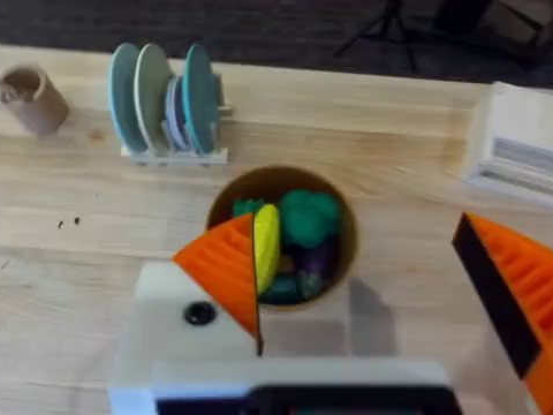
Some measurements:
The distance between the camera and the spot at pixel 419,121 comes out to 544 millimeters.
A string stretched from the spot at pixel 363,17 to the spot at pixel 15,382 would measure 1762 millimeters.
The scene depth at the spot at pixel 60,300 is 441 millimeters.
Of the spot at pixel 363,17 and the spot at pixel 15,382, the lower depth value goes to the spot at pixel 15,382.
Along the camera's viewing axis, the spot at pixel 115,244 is 466 millimeters out.
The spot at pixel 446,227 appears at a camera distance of 493 millimeters.
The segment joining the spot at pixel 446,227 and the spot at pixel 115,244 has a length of 378 millimeters.
